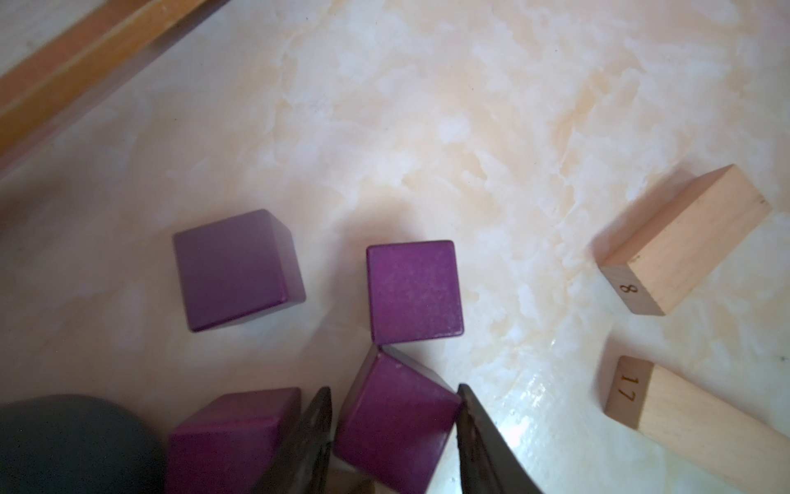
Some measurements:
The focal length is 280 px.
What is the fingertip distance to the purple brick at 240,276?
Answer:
about 62 mm
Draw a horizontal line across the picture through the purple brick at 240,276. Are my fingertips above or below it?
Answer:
below
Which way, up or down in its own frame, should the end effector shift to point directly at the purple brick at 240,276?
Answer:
up
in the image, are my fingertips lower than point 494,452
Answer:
no
